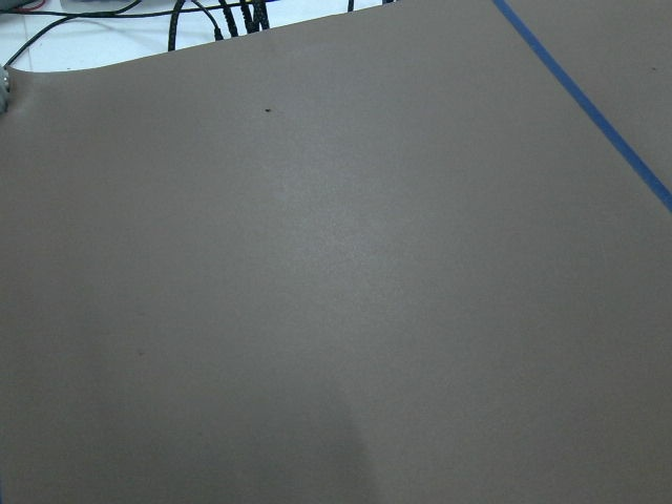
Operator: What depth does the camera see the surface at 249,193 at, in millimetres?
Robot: Roughly 295 millimetres
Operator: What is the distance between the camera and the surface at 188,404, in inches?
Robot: Roughly 9.1 inches
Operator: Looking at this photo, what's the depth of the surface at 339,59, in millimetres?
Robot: Roughly 358 millimetres
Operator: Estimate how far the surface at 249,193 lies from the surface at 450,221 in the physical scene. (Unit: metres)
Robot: Roughly 0.123 metres
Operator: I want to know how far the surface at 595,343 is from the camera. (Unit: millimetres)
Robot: Roughly 258 millimetres
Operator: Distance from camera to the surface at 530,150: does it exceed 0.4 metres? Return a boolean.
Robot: False
